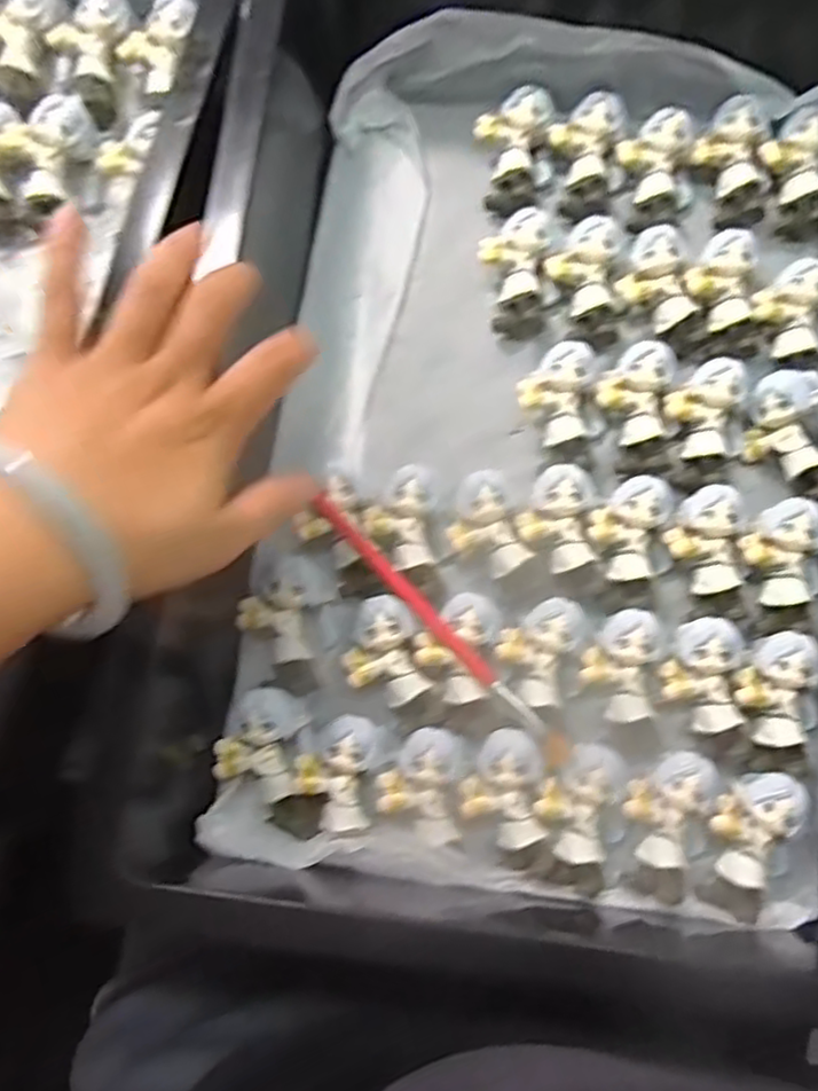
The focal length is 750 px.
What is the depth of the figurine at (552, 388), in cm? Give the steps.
Opposite edges: (557, 343), (557, 449)
Actual size across the view ≈ 5.2 cm
Size in the image = 449 − 343 = 106 px
Distance = focal length × actual size ÷ size in the image = 750 × 5.2 ÷ 106 = 36.8 cm
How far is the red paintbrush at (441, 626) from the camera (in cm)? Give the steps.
Opposite edges: (316, 494), (566, 763)
Actual size across the view ≈ 16.4 cm
Size in the image = √((566 − 316)² + (763 − 494)²) = 367 px
Distance = focal length × actual size ÷ size in the image = 750 × 16.4 ÷ 367 = 33.5 cm
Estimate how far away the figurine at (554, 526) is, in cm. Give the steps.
Opposite edges: (559, 463), (559, 575)
Actual size across the view ≈ 5.2 cm
Size in the image = 575 − 463 = 112 px
Distance = focal length × actual size ÷ size in the image = 750 × 5.2 ÷ 112 = 34.8 cm
